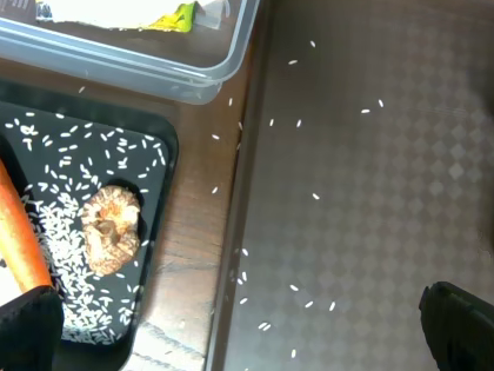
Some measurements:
the small brown wrinkled food chunk grasp width (cm): 4
the small brown wrinkled food chunk/the shallow black tray at 413,167 farther from lens: shallow black tray
max dimension of the small brown wrinkled food chunk (cm): 6
